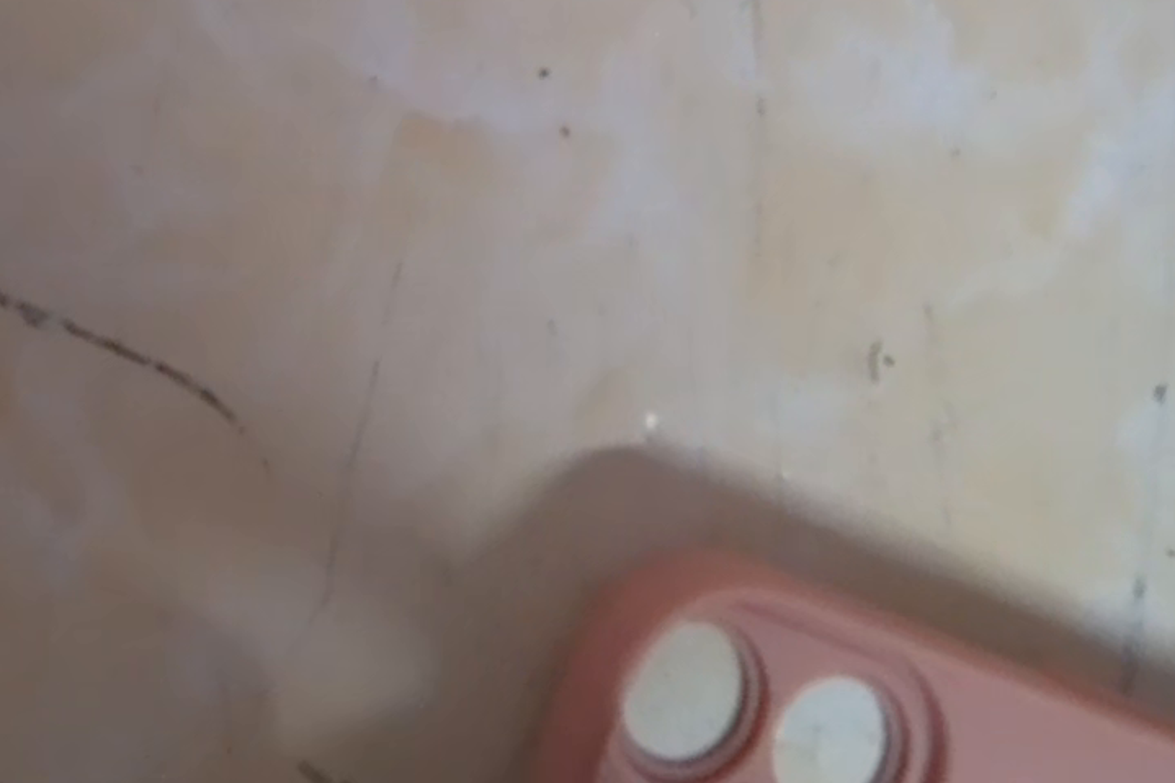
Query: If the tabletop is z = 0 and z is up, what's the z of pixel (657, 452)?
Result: It's 0.0 cm up.
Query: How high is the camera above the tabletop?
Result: It's 10.5 cm up.
